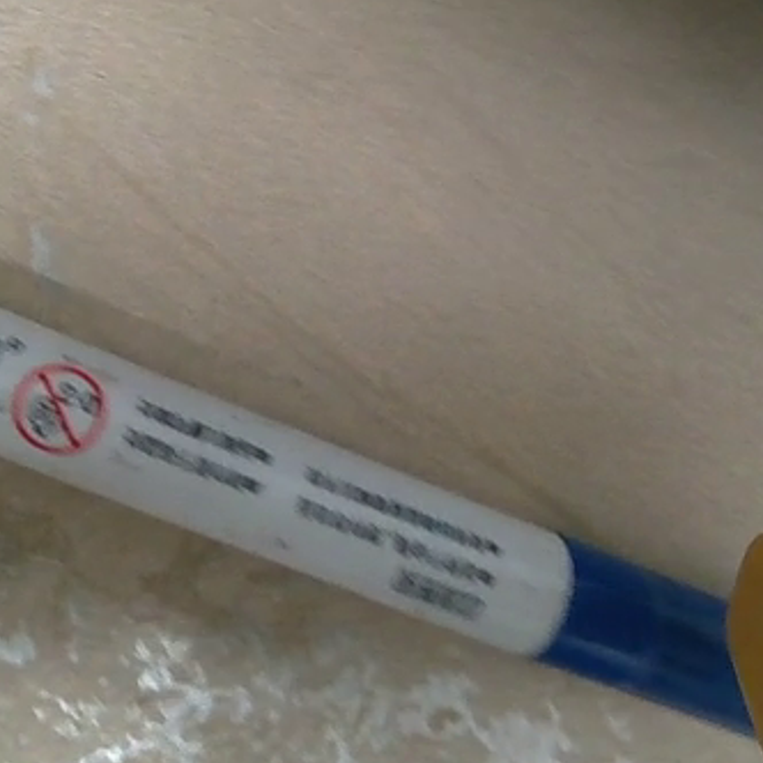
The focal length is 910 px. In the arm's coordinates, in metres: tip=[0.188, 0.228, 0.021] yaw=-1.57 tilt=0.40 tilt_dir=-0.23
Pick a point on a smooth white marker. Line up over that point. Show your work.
Smooth white marker: at (118, 419)
Spot straight below the gripper: (277, 576)
Offset right in the image ≈ -0.015 m
Offset up in the image ≈ 0.018 m
Image right, in the arm's axes = (cos(yaw), sin(yaw)) = (cos(-1.57), sin(-1.57)) = (0.001, -1.000)
Image up, in the arm's axes = (-sin(yaw), cos(yaw)) = (1.000, 0.001)
Move = offset right × image right + offset up × image up = -0.015 × (0.001, -1.000) + 0.018 × (1.000, 0.001) = (0.018, 0.015) m
Target = tip + move = (0.188, 0.228) + (0.018, 0.015) = (0.206, 0.243) m
Length of the move = √(0.018² + 0.015²) = 0.023 m
Lined up before the move (within 0.02 m)? 0.023 ≥ 0.02, so no
